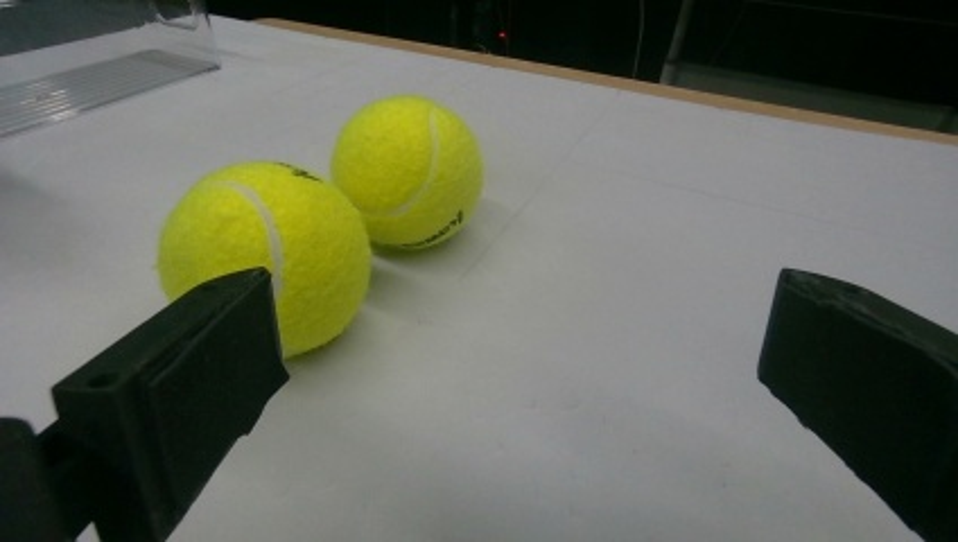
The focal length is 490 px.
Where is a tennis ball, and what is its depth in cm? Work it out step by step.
Position in the image: (260, 217)
Endpoints: (180, 203), (361, 299)
Apparent size = sqrt((361 - 180)^2 + (299 - 203)^2) = 205 px
Physical size ≈ 6.1 cm
Distance = focal length * physical size / apparent size = 490 * 6.1 / 205 = 14.6 cm
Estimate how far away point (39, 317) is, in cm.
18.8
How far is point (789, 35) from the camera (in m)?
1.259
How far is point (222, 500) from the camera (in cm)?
13.6
